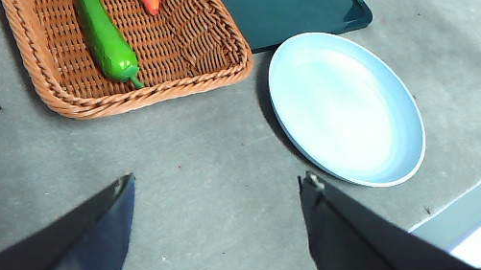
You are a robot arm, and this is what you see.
To be placed on the wicker basket near 191,48, does the plate near 348,112 have to go down or up in the frame?
A) down
B) up
B)
Hey, the gripper's getting a bit close to the wicker basket near 191,48 — which way should it scoot sideways to line up?
A) left
B) right
A)
Which way, left or right, should the plate near 348,112 be dragged across the image to reach the wicker basket near 191,48?
A) right
B) left
B)
